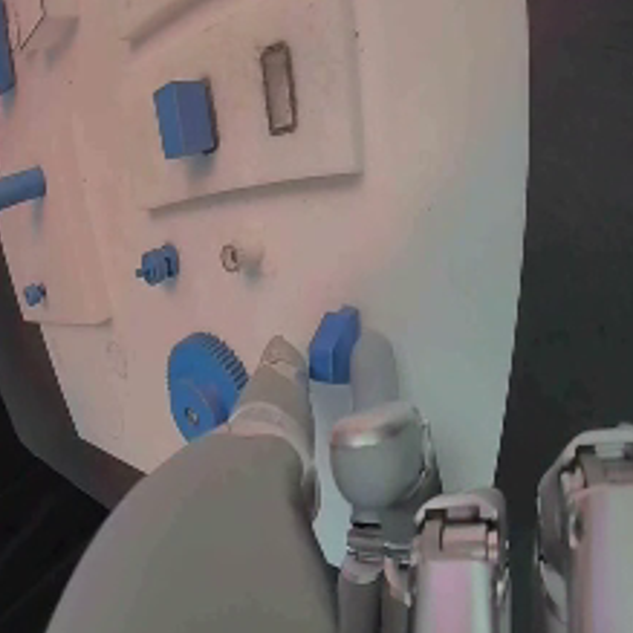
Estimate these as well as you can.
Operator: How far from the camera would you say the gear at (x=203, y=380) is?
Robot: 18 cm
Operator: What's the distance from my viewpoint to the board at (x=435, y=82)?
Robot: 11 cm
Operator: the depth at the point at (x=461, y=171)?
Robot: 12 cm
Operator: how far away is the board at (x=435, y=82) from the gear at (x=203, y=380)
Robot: 14 cm
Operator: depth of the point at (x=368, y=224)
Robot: 14 cm
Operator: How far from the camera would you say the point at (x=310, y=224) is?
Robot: 15 cm
